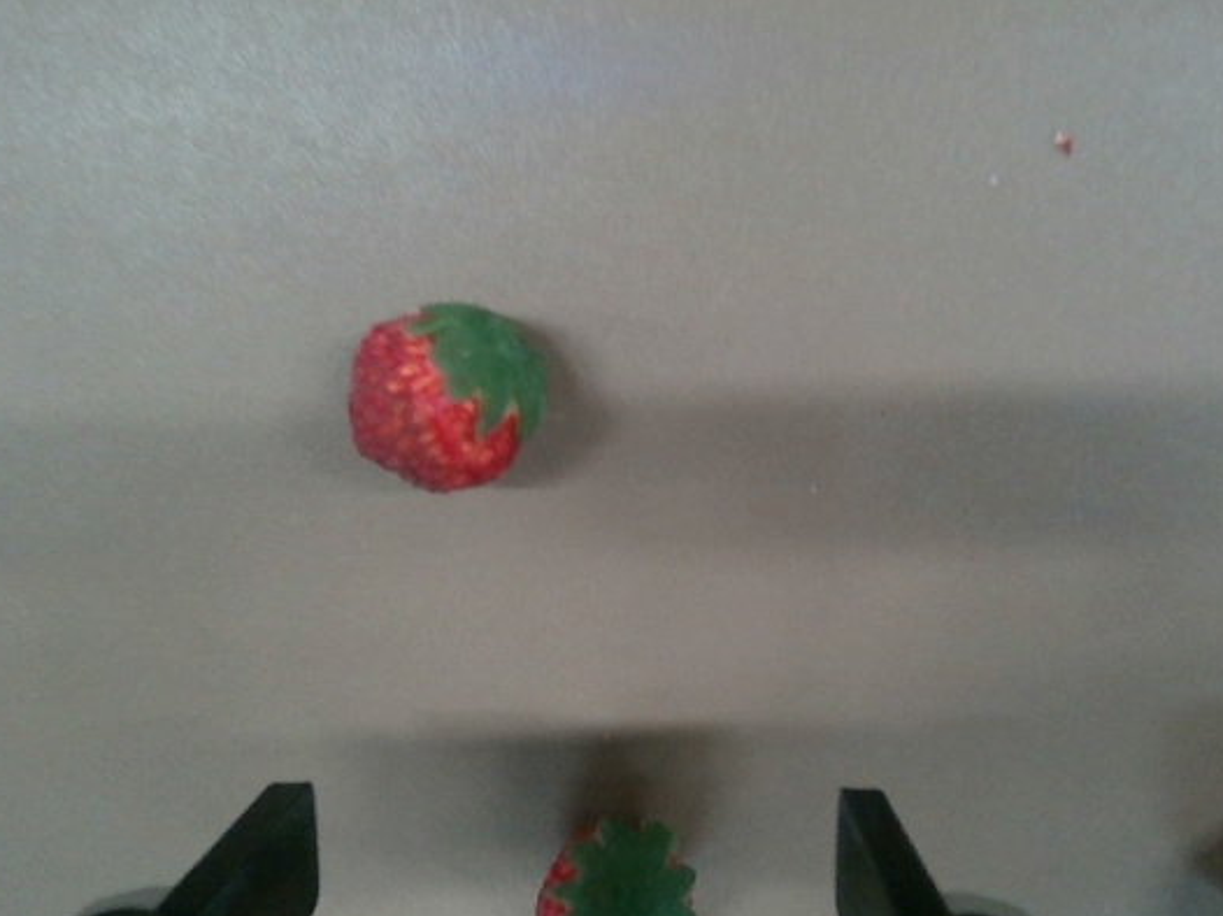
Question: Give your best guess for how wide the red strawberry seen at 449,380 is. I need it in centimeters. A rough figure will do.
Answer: 3 cm

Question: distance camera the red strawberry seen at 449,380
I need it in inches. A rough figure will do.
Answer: 6 in

